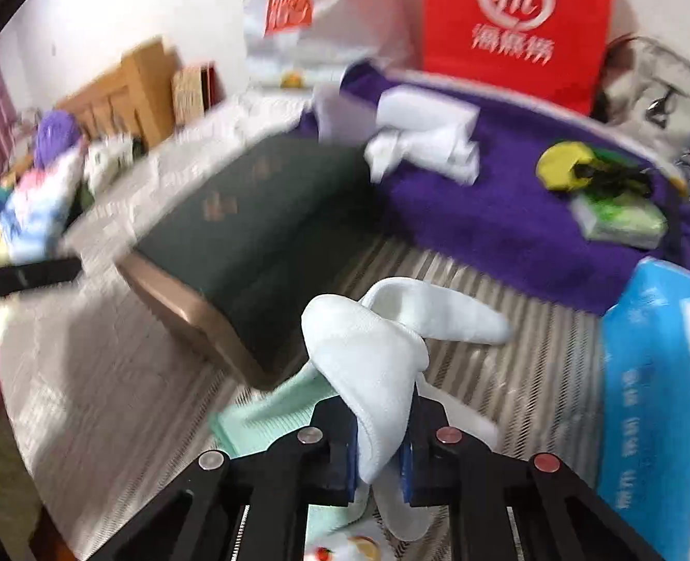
**Tell me whether the mint green cloth @ (264, 406) is closer to the camera than the spot at (122, 308). Yes or no?**
Yes.

**Give me the depth of the purple towel @ (502, 220). [centimetres]**
14.8

**Using depth, how far is the mint green cloth @ (264, 406) from the thick dark green book @ (249, 230)? [centimetres]**
7.2

**Length of the straight line joining the purple towel @ (502, 220) and the spot at (502, 307)? [centimetres]**
4.8

